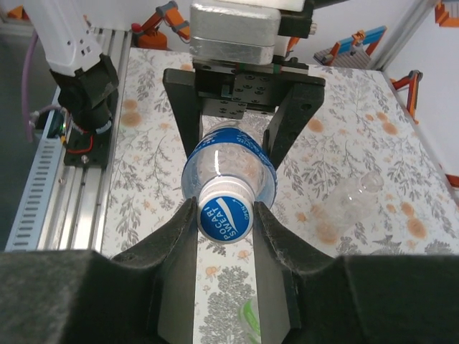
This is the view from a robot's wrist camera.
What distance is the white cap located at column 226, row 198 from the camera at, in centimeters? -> 13.6
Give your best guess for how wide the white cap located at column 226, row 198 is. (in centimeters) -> 2.6
